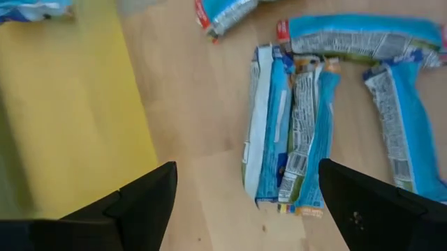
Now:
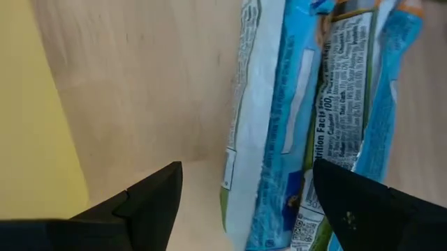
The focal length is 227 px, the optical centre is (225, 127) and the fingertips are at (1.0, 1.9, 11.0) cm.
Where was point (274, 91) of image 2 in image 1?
[268, 110]
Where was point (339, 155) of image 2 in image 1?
[306, 142]
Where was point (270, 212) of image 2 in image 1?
[269, 175]
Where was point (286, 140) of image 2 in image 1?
[275, 135]
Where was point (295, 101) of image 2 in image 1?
[279, 115]
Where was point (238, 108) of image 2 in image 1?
[250, 119]
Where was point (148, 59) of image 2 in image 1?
[197, 92]
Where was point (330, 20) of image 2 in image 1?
[294, 74]
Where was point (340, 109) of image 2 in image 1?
[303, 118]
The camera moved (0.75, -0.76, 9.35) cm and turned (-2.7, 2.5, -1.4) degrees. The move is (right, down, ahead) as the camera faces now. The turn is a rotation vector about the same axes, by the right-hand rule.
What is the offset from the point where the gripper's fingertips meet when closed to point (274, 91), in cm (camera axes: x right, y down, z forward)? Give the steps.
Same point in image 1: (268, 110)
Lens distortion: small
With the camera's turn undone = (268, 110) rotated by (2.7, -2.5, 1.4) degrees = (259, 100)
Parallax in x = 259 - 274 = -15 px
Pixels from centre = 259 - 225 = 34 px
Depth = (focal length * move right - pixels from centre * move ahead) / parallax = (227 * 0.75 - 34 * 9.35) / (-15) = (170.25 - 317.9) / (-15) = -147.65 / (-15) = 9.8 cm
Right of the camera = (x - centre x) * depth / focal length = (274 - 225) * 9.8 / 227 = 2.1 cm
Down from the camera = (y - centre y) * depth / focal length = (91 - 127) * 9.8 / 227 = -1.6 cm
Offset = (right, down, depth) - fingertips = (2.1, -1.6, 9.8) - (1.0, 1.9, 11.0) = (1.1, -3.5, -1.2) cm
Would the fingertips close on that exact spot? no
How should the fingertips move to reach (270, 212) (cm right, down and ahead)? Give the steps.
Same point in image 1: (269, 175)
Lens distortion: small
With the camera's turn undone = (269, 175) rotated by (2.7, -2.5, 1.4) degrees = (257, 165)
Parallax in y = 165 - 212 = -47 px
Pixels from centre = 165 - 127 = 38 px
Depth = (focal length * move down - pixels from centre * move ahead) / parallax = (227 * (-0.76) - 38 * 9.35) / (-47) = (-172.52 - 355.3) / (-47) = -527.82 / (-47) = 11.2 cm
Right of the camera = (x - centre x) * depth / focal length = (270 - 225) * 11.2 / 227 = 2.2 cm
Down from the camera = (y - centre y) * depth / focal length = (212 - 127) * 11.2 / 227 = 4.2 cm
Offset = (right, down, depth) - fingertips = (2.2, 4.2, 11.2) - (1.0, 1.9, 11.0) = (1.2, 2.3, 0.2) cm
Would the fingertips close on that exact spot? no
